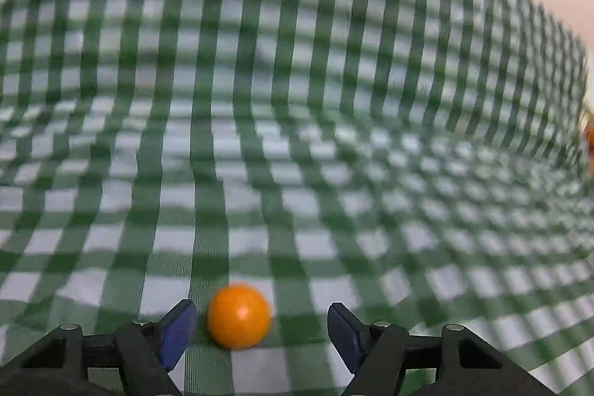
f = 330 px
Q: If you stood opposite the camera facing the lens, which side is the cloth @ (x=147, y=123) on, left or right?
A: Right
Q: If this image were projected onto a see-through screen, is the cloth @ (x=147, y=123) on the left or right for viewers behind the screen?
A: Right
